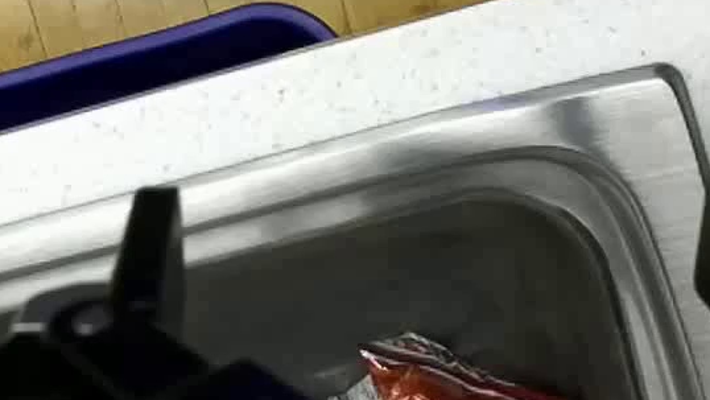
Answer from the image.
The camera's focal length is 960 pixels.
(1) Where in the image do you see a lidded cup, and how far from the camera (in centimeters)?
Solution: Lidded cup not visible
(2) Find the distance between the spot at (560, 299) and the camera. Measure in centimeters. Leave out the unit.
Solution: 56.7
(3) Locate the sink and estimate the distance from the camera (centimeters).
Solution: (647, 174), 41.9cm
